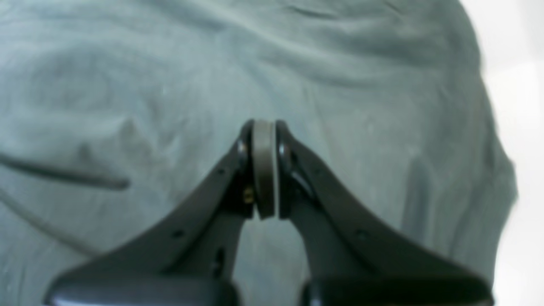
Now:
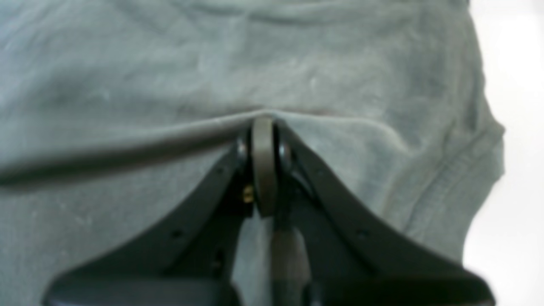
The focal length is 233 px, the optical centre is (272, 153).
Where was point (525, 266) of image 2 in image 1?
[529, 261]
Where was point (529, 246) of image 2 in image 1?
[531, 245]
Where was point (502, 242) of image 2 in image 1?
[508, 242]
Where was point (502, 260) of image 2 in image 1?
[509, 256]
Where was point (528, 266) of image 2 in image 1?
[532, 261]
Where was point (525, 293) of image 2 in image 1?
[532, 283]
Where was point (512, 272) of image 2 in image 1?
[519, 265]
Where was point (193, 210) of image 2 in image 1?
on the gripper
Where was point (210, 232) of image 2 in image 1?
on the gripper
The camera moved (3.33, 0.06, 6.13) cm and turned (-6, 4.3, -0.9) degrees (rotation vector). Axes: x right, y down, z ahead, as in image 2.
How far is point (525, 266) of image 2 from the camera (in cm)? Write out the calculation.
Same point in image 1: (529, 261)
Lens distortion: too large to triangulate
Estimated depth ≈ 12.7 cm
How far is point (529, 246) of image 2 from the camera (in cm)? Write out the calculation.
Same point in image 1: (531, 245)
Lens distortion: too large to triangulate
Estimated depth ≈ 12.7 cm
